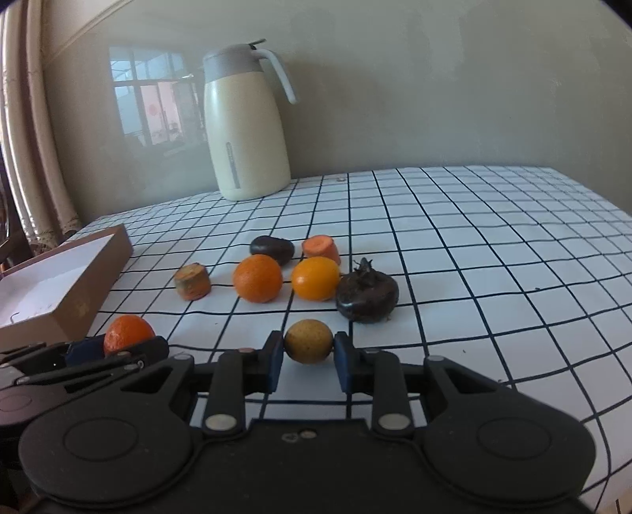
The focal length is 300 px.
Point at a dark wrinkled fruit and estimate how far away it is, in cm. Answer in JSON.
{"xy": [367, 295], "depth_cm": 18.4}
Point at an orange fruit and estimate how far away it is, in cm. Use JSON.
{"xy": [257, 279], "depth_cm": 21.6}
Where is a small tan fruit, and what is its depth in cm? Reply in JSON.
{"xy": [308, 338], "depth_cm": 13.3}
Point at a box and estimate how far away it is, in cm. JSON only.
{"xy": [64, 313], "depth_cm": 19.2}
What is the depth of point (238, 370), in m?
0.08
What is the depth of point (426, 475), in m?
0.04
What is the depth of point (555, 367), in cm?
12.3
